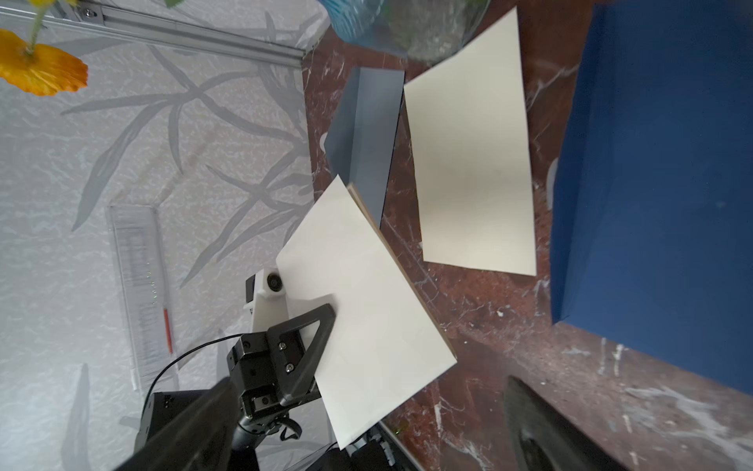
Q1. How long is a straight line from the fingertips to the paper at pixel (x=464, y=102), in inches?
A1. Approx. 10.9 in.

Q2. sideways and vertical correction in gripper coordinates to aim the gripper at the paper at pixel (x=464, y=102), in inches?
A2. 3.9 in right, 3.2 in up.

